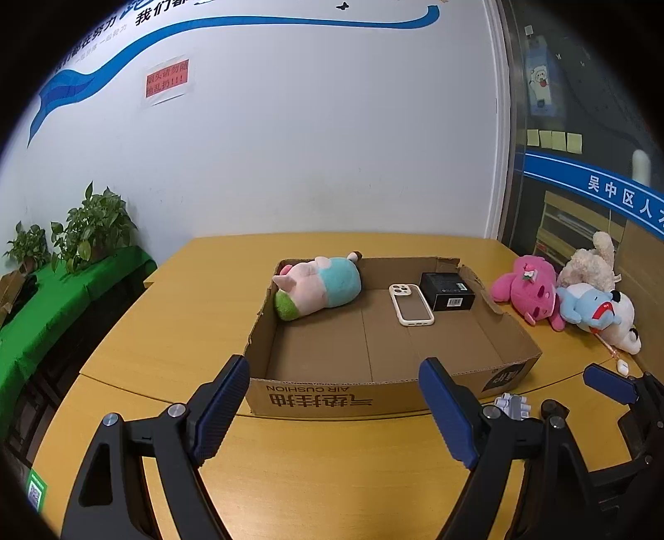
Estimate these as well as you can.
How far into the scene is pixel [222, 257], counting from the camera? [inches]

Somewhere near 31.2 in.

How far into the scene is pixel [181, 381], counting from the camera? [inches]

Somewhere near 14.0 in.

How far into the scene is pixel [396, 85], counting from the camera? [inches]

Somewhere near 27.5 in.

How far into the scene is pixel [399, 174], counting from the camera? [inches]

Somewhere near 34.8 in.

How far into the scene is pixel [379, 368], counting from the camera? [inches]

Somewhere near 15.5 in.

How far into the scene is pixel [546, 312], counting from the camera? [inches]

Somewhere near 17.4 in.

